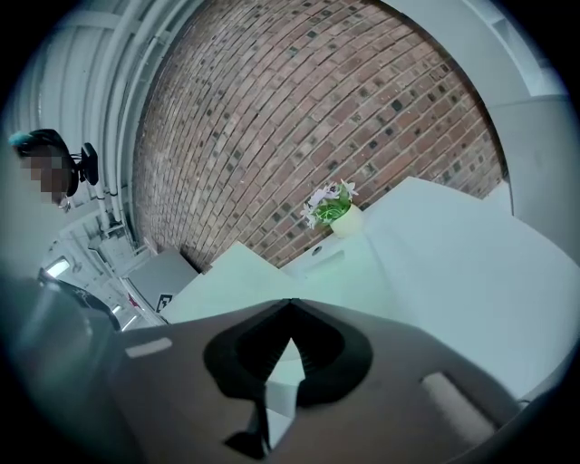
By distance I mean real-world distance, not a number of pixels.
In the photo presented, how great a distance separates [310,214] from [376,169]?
322 mm

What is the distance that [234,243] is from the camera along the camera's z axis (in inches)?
33.75

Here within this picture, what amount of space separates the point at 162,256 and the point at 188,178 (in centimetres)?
73.7

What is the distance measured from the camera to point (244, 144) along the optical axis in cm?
55.8

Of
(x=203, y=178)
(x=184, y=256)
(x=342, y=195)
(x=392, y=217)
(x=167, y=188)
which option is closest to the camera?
(x=392, y=217)

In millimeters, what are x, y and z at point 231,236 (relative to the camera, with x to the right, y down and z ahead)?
(-370, 32, 835)

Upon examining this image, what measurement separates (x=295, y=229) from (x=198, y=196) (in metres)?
0.663

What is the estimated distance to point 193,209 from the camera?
33.11 inches

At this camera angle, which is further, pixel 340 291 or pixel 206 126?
pixel 206 126

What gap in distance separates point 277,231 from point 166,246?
144.8cm

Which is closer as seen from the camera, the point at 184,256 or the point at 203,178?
the point at 203,178

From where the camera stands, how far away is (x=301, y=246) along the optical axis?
2.354 feet

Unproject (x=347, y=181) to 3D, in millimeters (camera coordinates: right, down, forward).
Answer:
(234, -200, 514)

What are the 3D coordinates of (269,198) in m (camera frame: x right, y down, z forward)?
(-0.097, -0.155, 0.648)

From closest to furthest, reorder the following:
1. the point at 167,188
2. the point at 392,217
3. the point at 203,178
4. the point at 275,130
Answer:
the point at 392,217 < the point at 275,130 < the point at 203,178 < the point at 167,188

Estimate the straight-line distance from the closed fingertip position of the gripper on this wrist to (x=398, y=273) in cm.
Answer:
23.4

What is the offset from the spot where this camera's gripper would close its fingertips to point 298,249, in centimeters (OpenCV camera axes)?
(5.5, 4.7, 62.5)

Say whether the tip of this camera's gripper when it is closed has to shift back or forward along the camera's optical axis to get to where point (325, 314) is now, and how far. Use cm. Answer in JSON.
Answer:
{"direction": "back", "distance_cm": 2.8}

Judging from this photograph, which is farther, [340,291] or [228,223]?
[228,223]

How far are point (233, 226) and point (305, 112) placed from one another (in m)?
0.690

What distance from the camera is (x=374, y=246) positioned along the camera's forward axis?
0.321 m

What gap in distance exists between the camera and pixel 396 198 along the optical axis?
38.1 centimetres

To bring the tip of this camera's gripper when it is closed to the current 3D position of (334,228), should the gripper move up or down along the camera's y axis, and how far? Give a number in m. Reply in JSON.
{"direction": "up", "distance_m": 0.061}

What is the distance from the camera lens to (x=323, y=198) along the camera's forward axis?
44.6 centimetres

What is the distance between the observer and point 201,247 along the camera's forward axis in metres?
1.005

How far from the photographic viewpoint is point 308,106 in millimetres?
422

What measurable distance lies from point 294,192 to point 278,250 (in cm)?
34.3
